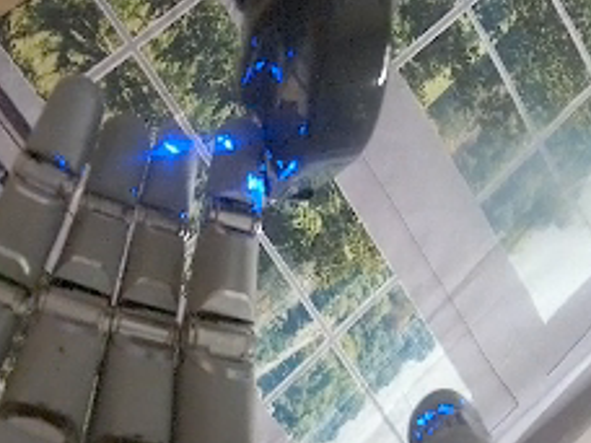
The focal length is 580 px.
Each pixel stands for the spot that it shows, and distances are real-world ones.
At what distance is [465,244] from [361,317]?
17.3 cm

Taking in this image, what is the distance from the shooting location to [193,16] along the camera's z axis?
0.674 metres

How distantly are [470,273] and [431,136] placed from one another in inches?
6.84

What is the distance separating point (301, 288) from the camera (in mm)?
703

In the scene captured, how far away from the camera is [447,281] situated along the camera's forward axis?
78.5cm

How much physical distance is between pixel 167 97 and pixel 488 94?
426 millimetres

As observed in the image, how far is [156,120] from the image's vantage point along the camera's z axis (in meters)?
0.648

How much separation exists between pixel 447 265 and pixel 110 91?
0.463 metres

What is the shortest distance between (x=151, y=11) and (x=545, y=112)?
53.8cm

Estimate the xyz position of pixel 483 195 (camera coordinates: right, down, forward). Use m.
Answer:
(0.241, -0.025, 0.814)

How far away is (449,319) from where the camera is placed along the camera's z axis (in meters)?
0.783

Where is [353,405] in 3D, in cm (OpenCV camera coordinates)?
(7.1, 21.7, 72.2)

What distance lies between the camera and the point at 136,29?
2.120 feet

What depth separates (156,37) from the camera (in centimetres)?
65.6

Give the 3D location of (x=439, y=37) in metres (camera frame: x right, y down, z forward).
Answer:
(0.174, -0.207, 0.799)

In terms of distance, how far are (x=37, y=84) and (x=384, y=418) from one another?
54.7 cm

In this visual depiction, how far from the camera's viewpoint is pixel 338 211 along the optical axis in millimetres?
728

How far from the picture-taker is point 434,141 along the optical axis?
788 mm
